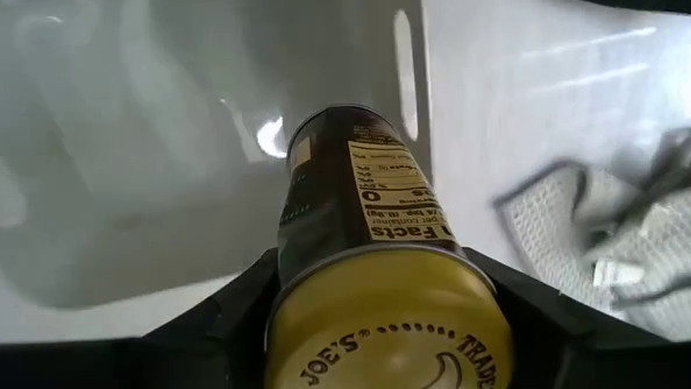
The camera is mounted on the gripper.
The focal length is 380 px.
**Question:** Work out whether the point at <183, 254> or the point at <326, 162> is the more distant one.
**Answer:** point at <183, 254>

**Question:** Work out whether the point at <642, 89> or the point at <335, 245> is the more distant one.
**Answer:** point at <642, 89>

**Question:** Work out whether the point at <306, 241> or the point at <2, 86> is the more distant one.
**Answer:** point at <2, 86>

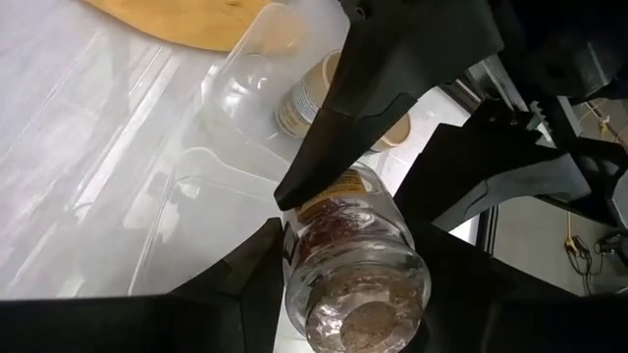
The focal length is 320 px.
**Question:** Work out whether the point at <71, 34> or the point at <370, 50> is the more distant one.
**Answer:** point at <71, 34>

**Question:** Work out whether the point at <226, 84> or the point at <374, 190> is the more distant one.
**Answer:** point at <226, 84>

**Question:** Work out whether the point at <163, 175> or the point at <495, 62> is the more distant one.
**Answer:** point at <163, 175>

